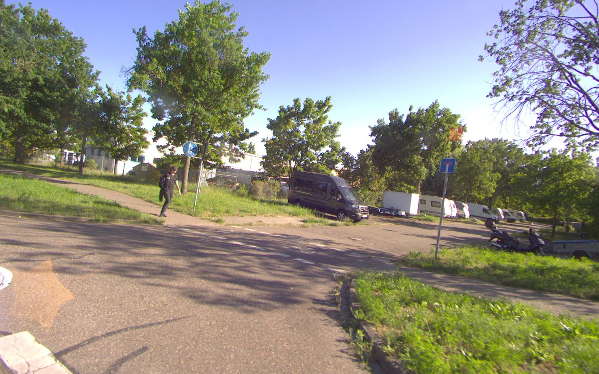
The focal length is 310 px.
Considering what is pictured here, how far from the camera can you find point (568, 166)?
2280 cm

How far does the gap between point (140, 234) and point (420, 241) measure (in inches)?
468

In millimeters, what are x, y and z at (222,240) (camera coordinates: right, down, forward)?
(-2118, 1164, 8316)

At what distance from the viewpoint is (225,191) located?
74.6 ft

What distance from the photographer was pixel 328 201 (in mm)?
19567

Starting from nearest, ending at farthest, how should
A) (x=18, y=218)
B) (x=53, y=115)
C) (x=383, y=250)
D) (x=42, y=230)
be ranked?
1. (x=42, y=230)
2. (x=18, y=218)
3. (x=383, y=250)
4. (x=53, y=115)

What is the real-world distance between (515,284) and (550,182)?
22.2 m

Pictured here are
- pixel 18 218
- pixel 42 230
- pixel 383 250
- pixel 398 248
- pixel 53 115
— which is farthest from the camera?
pixel 53 115

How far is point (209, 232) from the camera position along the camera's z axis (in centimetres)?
937

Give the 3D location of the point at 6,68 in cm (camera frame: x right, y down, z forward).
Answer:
(-1178, -489, 1231)

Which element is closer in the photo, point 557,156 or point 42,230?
point 42,230

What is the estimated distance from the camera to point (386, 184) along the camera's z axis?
135 feet

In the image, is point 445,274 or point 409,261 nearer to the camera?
point 445,274

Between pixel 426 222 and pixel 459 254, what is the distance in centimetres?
1885

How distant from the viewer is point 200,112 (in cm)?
1508

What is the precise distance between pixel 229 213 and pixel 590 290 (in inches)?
479

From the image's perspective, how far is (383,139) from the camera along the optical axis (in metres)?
31.6

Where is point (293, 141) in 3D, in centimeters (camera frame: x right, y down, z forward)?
(-62, -462, 2740)

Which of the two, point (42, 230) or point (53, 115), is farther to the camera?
point (53, 115)

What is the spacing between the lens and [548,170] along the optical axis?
23.3 meters

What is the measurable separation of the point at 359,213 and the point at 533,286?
11.9m

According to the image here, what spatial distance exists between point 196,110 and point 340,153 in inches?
633

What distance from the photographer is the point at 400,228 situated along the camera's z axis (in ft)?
64.8
